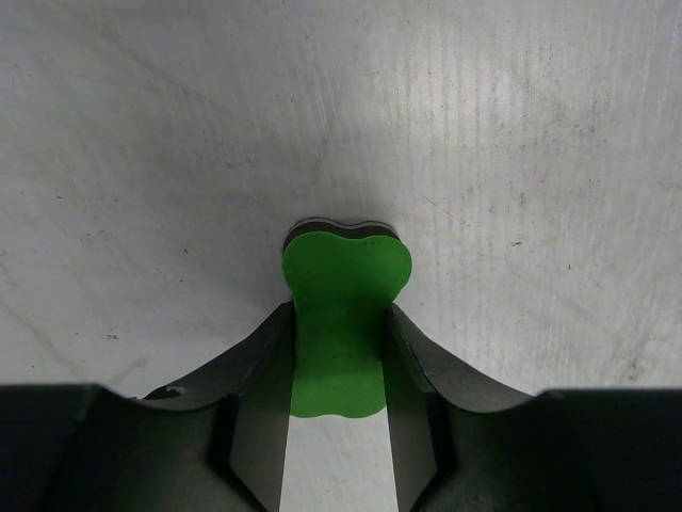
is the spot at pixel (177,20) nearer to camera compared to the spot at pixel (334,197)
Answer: yes
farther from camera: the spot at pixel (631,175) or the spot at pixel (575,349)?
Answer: spot at pixel (575,349)
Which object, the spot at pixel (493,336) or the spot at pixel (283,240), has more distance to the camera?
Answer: spot at pixel (493,336)
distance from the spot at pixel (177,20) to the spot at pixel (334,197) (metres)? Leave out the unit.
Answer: 0.065
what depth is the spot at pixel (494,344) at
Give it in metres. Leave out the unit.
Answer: 0.164
